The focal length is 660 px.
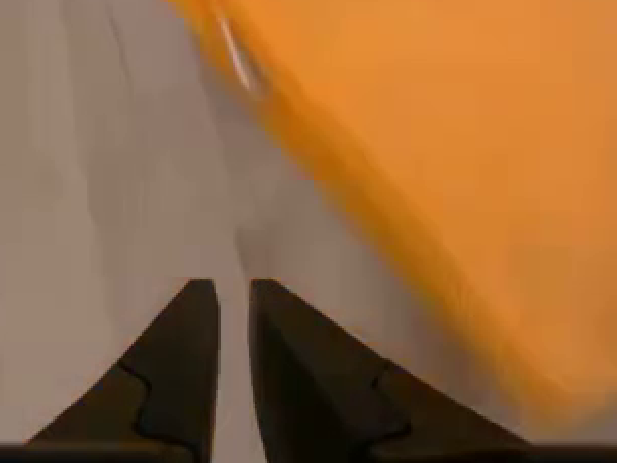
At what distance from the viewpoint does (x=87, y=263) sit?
19.2 cm

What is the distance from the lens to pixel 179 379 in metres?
0.070

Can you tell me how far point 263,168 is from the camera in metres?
0.177

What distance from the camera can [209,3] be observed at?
0.175m

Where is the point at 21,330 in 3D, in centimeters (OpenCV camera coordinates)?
(-9.0, 3.2, 19.7)

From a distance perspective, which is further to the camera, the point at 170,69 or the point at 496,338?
the point at 170,69

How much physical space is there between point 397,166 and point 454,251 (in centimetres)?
2.3

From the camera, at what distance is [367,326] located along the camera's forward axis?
6.41 inches

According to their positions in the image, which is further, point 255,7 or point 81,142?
point 81,142

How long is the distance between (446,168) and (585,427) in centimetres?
5.9

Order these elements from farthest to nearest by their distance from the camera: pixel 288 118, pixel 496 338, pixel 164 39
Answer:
pixel 164 39 → pixel 288 118 → pixel 496 338

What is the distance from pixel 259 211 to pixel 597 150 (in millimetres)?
78

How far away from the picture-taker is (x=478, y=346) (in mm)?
151

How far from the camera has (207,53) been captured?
18.8cm

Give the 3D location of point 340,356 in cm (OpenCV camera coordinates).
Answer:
(0.3, 1.4, 8.0)

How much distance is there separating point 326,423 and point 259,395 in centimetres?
2.9

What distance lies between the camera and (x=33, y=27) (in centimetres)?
21.3

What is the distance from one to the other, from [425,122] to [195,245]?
6.9cm

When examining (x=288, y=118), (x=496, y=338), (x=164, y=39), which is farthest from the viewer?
(x=164, y=39)

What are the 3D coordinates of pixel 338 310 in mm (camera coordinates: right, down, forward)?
(6, 19, 165)

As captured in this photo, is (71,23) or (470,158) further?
(71,23)

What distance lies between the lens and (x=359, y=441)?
0.214 feet

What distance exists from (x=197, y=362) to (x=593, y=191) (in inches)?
4.04
